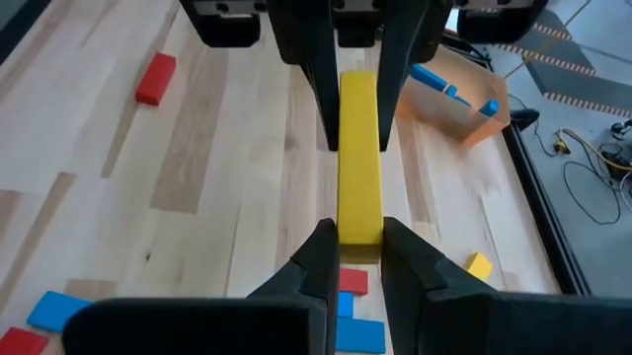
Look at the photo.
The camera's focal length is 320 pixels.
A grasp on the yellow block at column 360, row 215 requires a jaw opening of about 1.4cm.
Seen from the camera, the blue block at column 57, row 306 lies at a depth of 24.8cm.
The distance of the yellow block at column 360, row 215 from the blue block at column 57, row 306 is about 27.6cm.
